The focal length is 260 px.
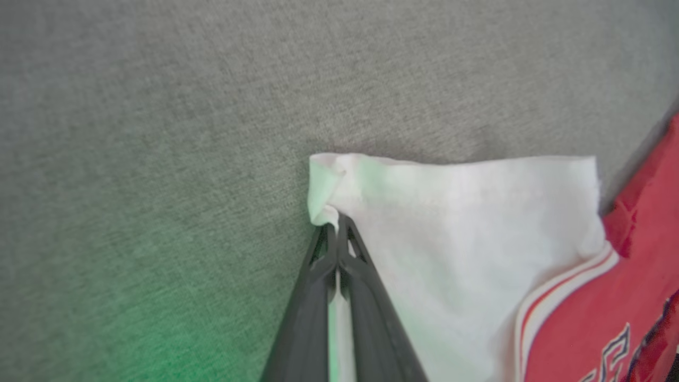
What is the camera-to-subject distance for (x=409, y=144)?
0.13m

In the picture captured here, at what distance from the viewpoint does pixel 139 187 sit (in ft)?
0.32

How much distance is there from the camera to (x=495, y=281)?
0.14 meters

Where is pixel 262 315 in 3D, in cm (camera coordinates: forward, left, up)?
(10.9, 3.1, -5.6)

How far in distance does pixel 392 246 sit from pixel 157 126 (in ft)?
0.36

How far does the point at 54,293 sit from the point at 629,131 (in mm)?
343

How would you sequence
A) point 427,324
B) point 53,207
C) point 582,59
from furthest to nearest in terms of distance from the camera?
point 582,59 → point 427,324 → point 53,207

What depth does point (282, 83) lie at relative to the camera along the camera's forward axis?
113mm

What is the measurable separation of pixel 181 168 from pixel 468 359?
0.548ft

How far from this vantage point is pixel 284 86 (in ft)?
0.37

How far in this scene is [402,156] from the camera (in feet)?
0.42

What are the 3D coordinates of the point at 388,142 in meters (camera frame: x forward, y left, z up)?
(0.126, -0.024, 0.019)

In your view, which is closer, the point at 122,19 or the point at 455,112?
the point at 122,19

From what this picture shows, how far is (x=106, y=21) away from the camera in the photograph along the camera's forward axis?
0.10 m

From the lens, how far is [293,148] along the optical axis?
11.3 cm

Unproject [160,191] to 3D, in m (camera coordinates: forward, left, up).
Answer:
(0.099, 0.067, -0.004)

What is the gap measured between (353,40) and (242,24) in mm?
49

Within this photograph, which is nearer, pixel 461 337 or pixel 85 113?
pixel 85 113

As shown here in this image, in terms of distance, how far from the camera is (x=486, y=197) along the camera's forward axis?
0.14m

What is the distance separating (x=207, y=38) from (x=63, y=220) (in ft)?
0.28

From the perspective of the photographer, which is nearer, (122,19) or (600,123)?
(122,19)

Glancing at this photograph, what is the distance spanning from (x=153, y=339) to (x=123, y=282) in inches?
0.98

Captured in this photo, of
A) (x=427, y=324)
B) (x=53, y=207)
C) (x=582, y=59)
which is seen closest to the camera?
(x=53, y=207)
